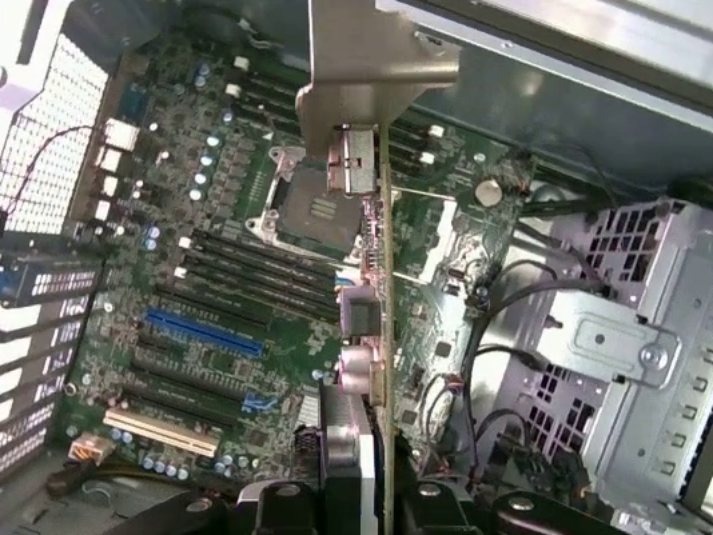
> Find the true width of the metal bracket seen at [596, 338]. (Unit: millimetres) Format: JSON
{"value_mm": 47}
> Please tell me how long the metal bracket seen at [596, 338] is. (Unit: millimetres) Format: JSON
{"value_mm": 84}
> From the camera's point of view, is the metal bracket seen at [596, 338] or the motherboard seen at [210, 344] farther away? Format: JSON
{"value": "motherboard"}
